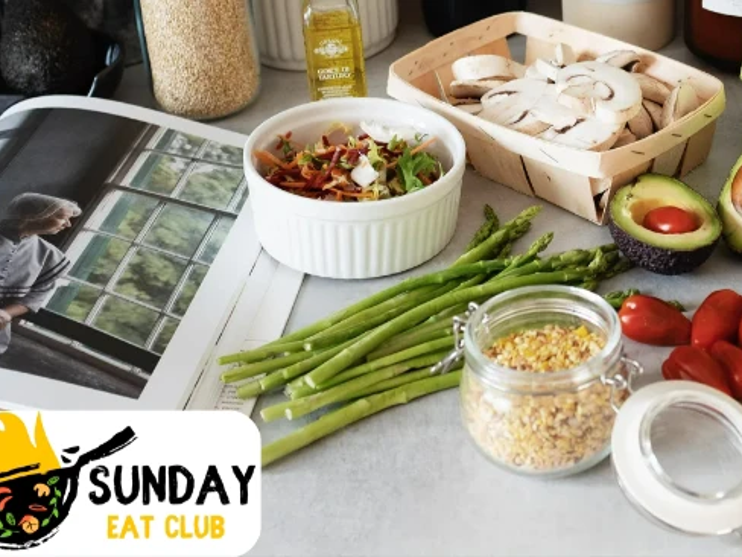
What depth does the camera see the surface at (x=575, y=133) at (mm)? Just the number. 1172
Please tell me the depth of the asparagus spear located at (x=424, y=314) as seen from the camera. (in mm) Just the number. 1074
What is the distance between the asparagus bunch located at (x=400, y=334) and the wooden mushroom basket located at (x=561, y=107), measured point to point (mm)? Just the number. 199
I'd like the distance from the camera to the white container located at (x=356, y=221). (in mm) Just the number. 1104
How far are the white container located at (x=356, y=221) and the asparagus spear located at (x=424, y=314) from each other (mm)? Just the number. 73
